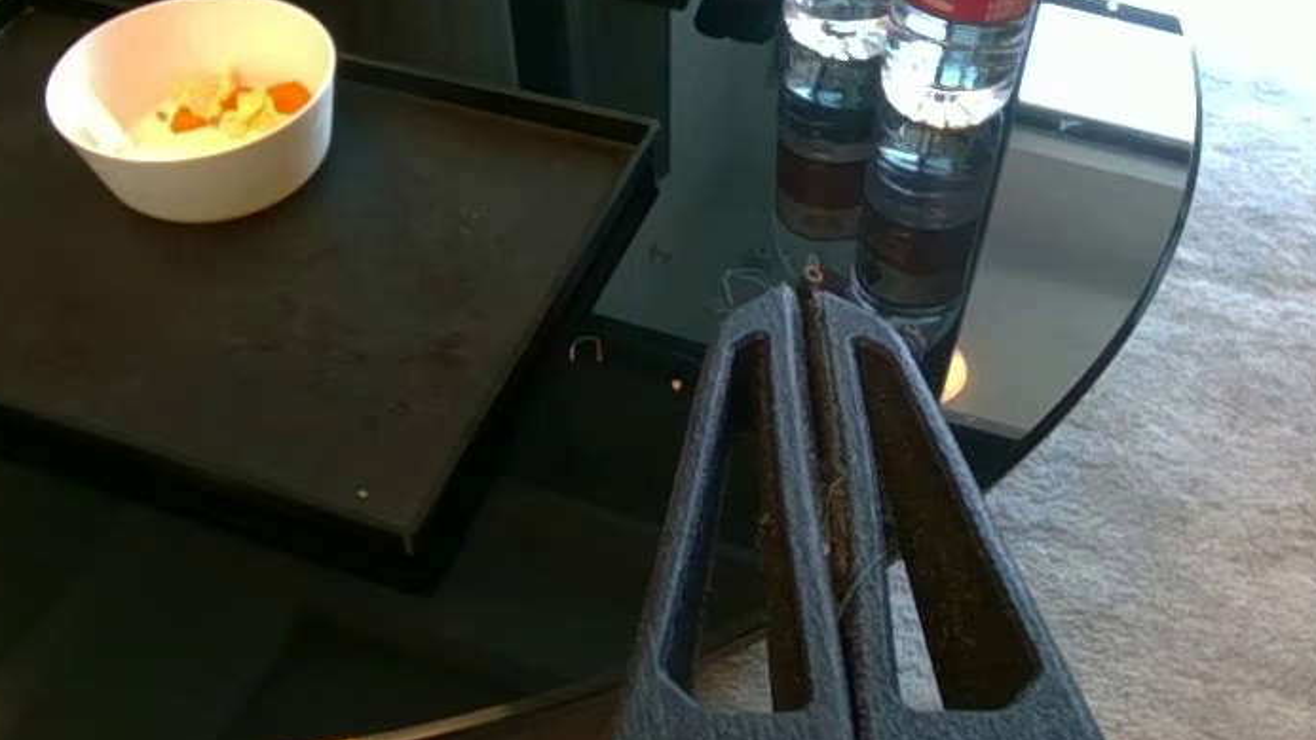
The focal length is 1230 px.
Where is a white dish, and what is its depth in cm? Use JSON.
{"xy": [200, 35], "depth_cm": 56.9}
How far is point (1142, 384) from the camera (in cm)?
108.1
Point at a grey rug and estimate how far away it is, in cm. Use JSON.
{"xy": [1280, 515], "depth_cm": 99.5}
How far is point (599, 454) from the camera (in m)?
0.464
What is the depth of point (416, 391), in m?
0.476
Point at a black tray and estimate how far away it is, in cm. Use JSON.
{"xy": [259, 367], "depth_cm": 48.2}
